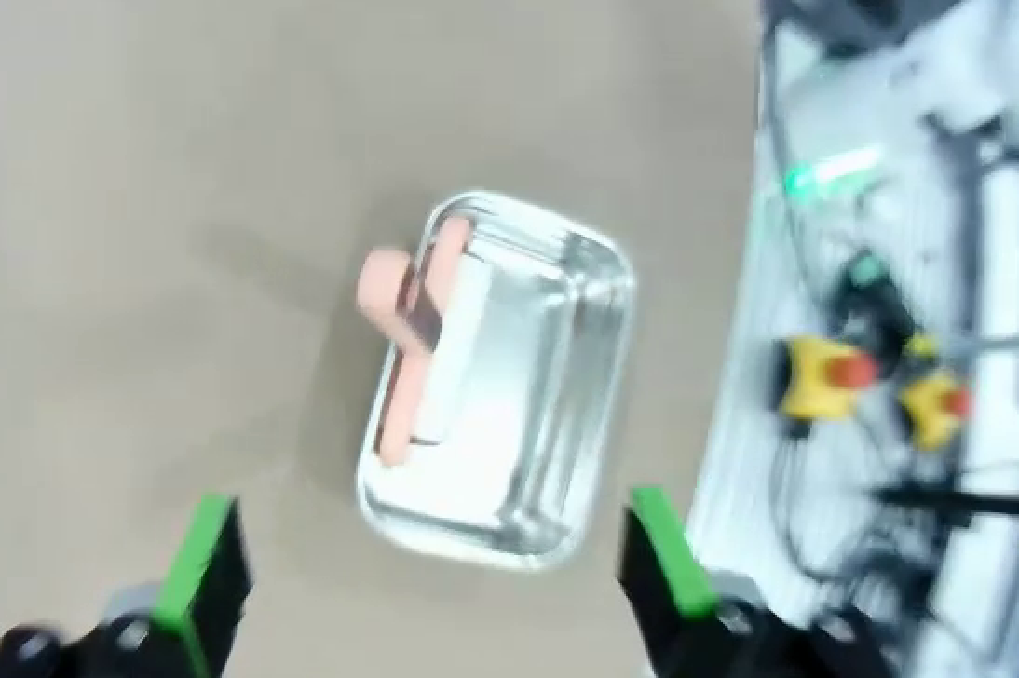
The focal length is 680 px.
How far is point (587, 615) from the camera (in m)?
0.407
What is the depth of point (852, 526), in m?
0.657
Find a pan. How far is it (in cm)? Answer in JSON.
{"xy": [528, 403], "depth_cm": 40.8}
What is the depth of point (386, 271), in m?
0.229
